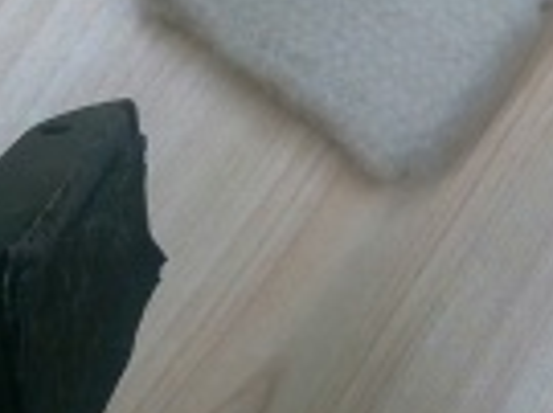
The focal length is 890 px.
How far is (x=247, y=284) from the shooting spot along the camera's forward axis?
177mm

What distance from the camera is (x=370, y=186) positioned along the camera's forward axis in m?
0.182

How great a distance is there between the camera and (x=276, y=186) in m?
0.182

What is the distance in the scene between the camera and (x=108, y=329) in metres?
0.095

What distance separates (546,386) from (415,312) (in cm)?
3.0

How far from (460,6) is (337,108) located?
34mm

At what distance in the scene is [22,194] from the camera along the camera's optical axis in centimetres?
8.6

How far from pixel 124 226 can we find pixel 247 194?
83 mm

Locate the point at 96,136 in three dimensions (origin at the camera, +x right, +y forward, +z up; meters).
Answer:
(-0.019, 0.097, 0.008)

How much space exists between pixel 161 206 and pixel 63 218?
0.097 meters

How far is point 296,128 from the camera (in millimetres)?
185

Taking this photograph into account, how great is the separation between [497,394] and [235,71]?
85 millimetres

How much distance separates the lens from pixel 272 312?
0.176m

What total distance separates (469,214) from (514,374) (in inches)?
1.31

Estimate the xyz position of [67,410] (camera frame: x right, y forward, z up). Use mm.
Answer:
(-19, 85, -19)

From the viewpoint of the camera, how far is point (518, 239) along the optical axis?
179 millimetres

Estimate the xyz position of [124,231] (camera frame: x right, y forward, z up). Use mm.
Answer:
(-16, 99, -3)

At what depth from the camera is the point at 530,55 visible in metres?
0.188
